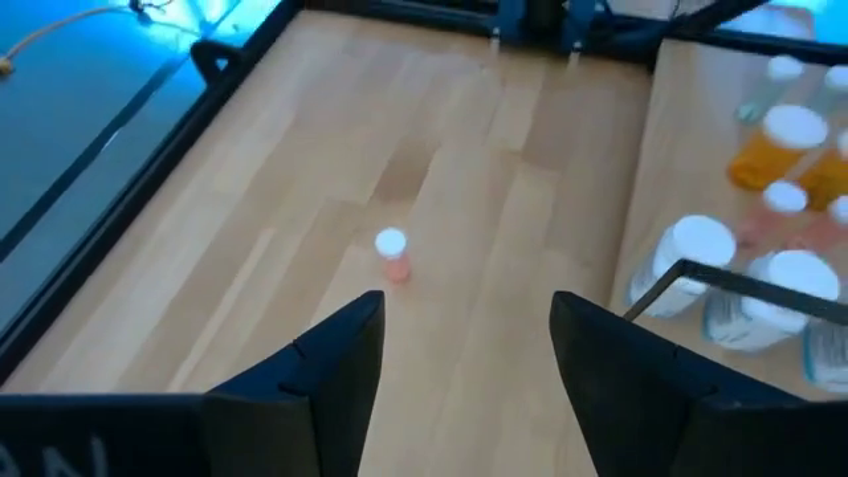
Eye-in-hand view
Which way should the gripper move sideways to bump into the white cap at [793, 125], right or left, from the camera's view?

right

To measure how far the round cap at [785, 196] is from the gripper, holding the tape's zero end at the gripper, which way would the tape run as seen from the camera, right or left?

right

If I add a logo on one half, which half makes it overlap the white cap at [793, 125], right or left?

right

